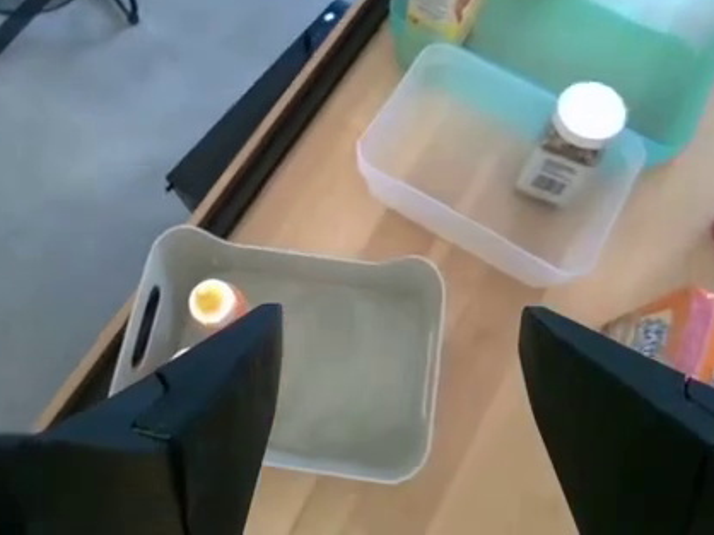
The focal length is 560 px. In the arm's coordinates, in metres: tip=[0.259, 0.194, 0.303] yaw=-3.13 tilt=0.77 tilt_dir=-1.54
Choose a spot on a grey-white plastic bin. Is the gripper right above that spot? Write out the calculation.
Grey-white plastic bin: pixel (352, 429)
Going straight down, the gripper lands at: (371, 436)
Error right in the image: about -0.014 m
Error up in the image: about 0.005 m
Image right, in the arm's axes = (cos(yaw), sin(yaw)) = (cos(-3.13), sin(-3.13)) = (-1.000, -0.012)
Image up, in the arm's axes = (-sin(yaw), cos(yaw)) = (0.012, -1.000)
Move = error right * image right + error up * image up = -0.014 * (-1.000, -0.012) + 0.005 * (0.012, -1.000) = (0.014, -0.005) m
New position = tip + move = (0.259, 0.194) + (0.014, -0.005) = (0.273, 0.189) m
Length of the move = sqrt(0.014^2 + (-0.005)^2) = 0.015 m
Lined up (within 0.02 m)? 0.015 < 0.02, so yes
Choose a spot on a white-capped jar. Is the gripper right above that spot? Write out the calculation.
White-capped jar: pixel (591, 113)
Going straight down, the gripper lands at: (371, 436)
Error right in the image: about 0.146 m
Error up in the image: about 0.192 m
Image right, in the arm's axes = (cos(yaw), sin(yaw)) = (cos(-3.13), sin(-3.13)) = (-1.000, -0.012)
Image up, in the arm's axes = (-sin(yaw), cos(yaw)) = (0.012, -1.000)
Move = error right * image right + error up * image up = 0.146 * (-1.000, -0.012) + 0.192 * (0.012, -1.000) = (-0.144, -0.194) m
New position = tip + move = (0.259, 0.194) + (-0.144, -0.194) = (0.115, 0.000) m
Length of the move = sqrt((-0.144)^2 + (-0.194)^2) = 0.242 m
Lined up (within 0.02 m)? 0.242 >= 0.02, so no
